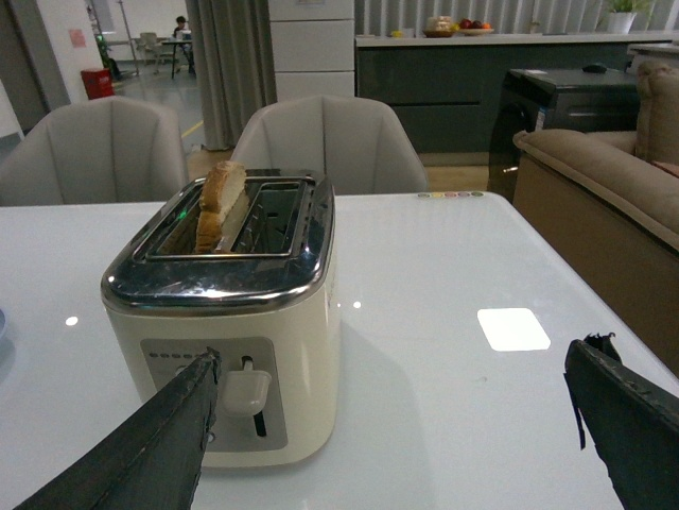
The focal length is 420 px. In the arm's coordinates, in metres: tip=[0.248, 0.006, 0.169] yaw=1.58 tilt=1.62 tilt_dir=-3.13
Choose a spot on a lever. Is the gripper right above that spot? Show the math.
Lever: at (246, 391)
Going straight down, the gripper lands: below the image
Error right in the image ≈ -0.068 m
Error up in the image ≈ 0.107 m
Image right, in the arm's axes = (cos(yaw), sin(yaw)) = (cos(1.58), sin(1.58)) = (-0.009, 1.000)
Image up, in the arm's axes = (-sin(yaw), cos(yaw)) = (-1.000, -0.009)
Move = error right · image right + error up · image up = -0.068 · (-0.009, 1.000) + 0.107 · (-1.000, -0.009) = (-0.106, -0.069) m
New position = tip + move = (0.248, 0.006) + (-0.106, -0.069) = (0.142, -0.063) m
Length of the move = √((-0.106)² + (-0.069)²) = 0.126 m
Lined up (within 0.02 m)? 0.126 ≥ 0.02, so no
